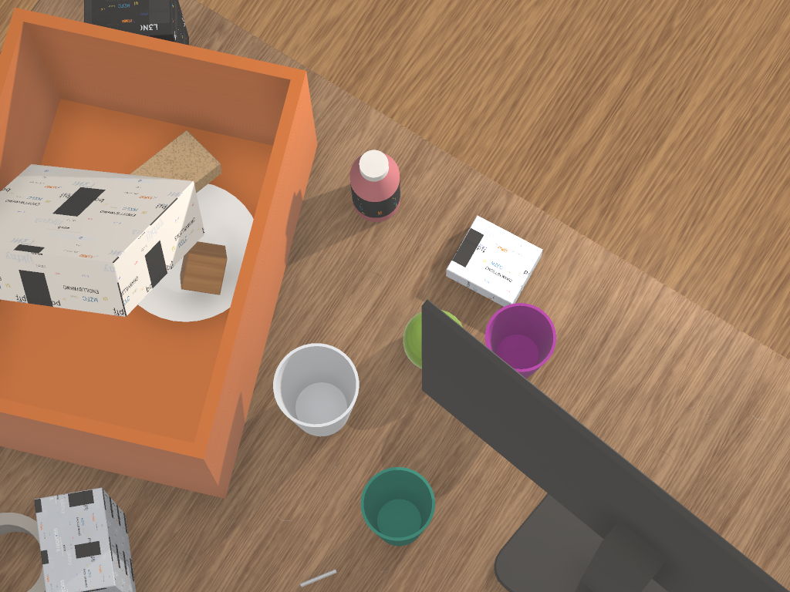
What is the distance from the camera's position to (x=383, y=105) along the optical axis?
10.750 ft

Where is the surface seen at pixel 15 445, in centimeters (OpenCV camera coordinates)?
(-39.3, 15.4, 214.5)

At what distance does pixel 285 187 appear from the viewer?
6.837 feet

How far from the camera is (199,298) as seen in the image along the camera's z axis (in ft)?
7.233

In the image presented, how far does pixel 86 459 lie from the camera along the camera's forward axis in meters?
2.120

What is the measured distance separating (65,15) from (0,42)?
1047 mm

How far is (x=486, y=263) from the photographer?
86.38 inches

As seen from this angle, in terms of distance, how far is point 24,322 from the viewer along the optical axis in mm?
2209

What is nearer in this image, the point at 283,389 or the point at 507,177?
the point at 283,389

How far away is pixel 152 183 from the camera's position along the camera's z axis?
2048 millimetres

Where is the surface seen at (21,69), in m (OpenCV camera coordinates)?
(-0.377, -0.229, 2.100)

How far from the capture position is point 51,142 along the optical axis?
2262 mm

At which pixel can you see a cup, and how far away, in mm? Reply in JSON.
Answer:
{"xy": [397, 505], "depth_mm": 2151}

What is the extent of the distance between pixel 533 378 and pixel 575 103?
1.161 metres

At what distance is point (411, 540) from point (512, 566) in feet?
0.374

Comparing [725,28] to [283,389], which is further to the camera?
[725,28]

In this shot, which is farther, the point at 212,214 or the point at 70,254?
the point at 212,214

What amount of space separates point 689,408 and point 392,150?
42.5 cm
